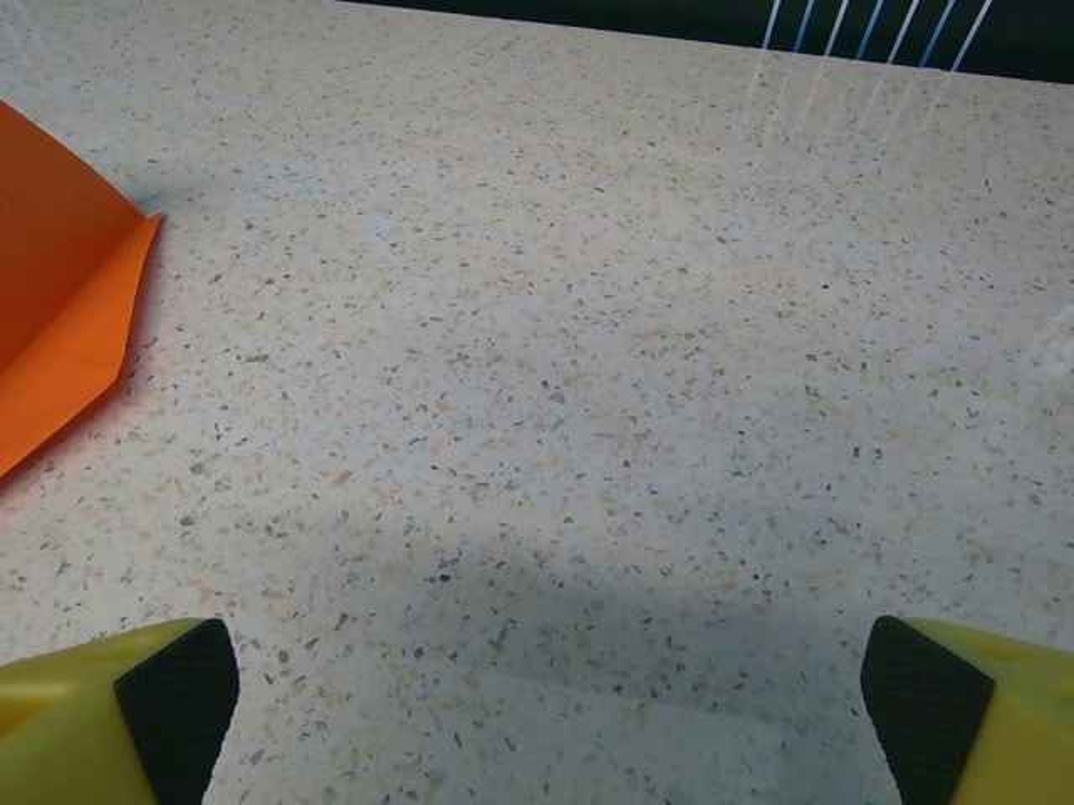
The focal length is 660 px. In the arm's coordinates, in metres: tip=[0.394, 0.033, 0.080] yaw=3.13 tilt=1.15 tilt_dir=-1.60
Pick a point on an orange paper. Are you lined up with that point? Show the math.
Orange paper: at (76, 242)
Where the gripper would land, going straight down: (535, 761)
Offset right in the image ≈ -0.166 m
Offset up in the image ≈ 0.161 m
Image right, in the arm's axes = (cos(yaw), sin(yaw)) = (cos(3.13), sin(3.13)) = (-1.000, 0.012)
Image up, in the arm's axes = (-sin(yaw), cos(yaw)) = (-0.012, -1.000)
Move = offset right · image right + offset up · image up = -0.166 · (-1.000, 0.012) + 0.161 · (-0.012, -1.000) = (0.164, -0.163) m
Target = tip + move = (0.394, 0.033) + (0.164, -0.163) = (0.558, -0.130) m
Length of the move = √(0.164² + (-0.163)²) = 0.231 m
Lined up (within 0.02 m)? 0.231 ≥ 0.02, so no
